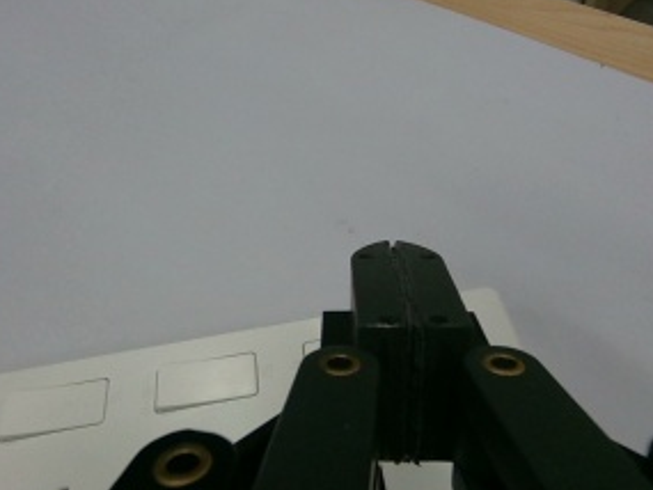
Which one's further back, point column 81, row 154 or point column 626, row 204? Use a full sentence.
Measured from the camera, the farther of point column 81, row 154 and point column 626, row 204 is point column 81, row 154.

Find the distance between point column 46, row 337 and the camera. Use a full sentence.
In this image, the depth of point column 46, row 337 is roughly 189 millimetres.

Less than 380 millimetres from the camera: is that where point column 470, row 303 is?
yes

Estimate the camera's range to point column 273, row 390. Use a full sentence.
The estimated depth of point column 273, row 390 from the camera is 142 millimetres.

